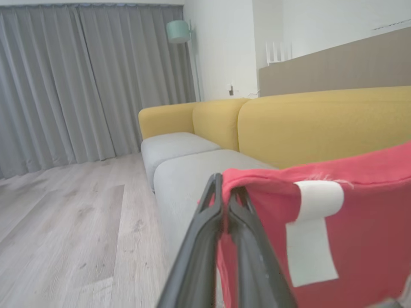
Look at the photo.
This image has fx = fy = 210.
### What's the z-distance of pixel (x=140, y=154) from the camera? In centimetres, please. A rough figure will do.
316 centimetres

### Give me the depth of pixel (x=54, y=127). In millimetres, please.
3021 millimetres

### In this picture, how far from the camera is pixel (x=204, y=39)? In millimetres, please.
2636 millimetres

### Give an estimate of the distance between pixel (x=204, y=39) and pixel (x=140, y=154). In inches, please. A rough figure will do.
70 inches

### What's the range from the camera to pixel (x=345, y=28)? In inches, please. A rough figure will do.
45 inches

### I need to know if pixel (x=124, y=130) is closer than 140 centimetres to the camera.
no

